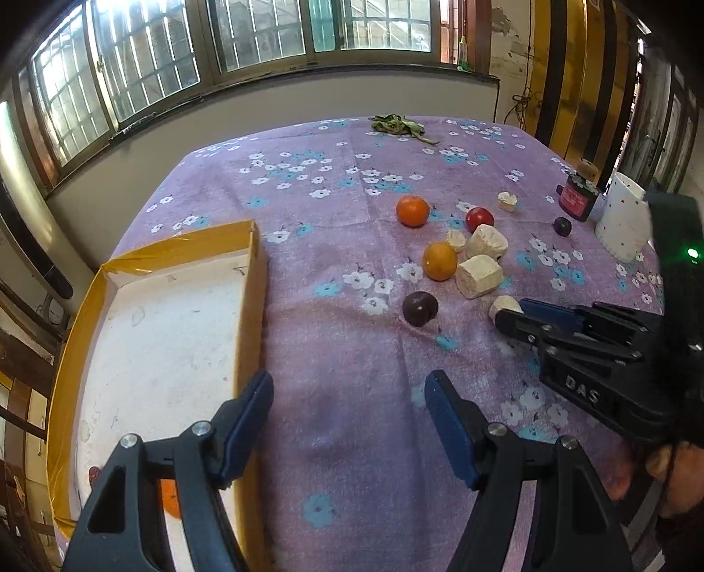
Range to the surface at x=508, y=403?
The range from the camera to the surface at x=508, y=403 is 160 mm.

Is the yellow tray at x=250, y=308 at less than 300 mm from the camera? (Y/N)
Y.

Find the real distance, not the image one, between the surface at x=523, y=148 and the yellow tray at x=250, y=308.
The Euclidean distance from the surface at x=523, y=148 to the yellow tray at x=250, y=308 measures 633 mm.

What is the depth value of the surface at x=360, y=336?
Along the camera's viewing axis, the surface at x=360, y=336 is 204 mm out.

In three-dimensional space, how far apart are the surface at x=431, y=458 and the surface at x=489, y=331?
The distance of the surface at x=431, y=458 from the surface at x=489, y=331 is about 108 mm.

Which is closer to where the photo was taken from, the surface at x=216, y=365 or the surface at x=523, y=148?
Comparing how far the surface at x=216, y=365 and the surface at x=523, y=148 are from the camera, the nearer is the surface at x=216, y=365.

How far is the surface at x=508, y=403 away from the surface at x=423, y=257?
As the crow flies, the surface at x=508, y=403 to the surface at x=423, y=257 is 141 mm.

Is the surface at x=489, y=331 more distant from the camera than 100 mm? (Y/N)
Y.

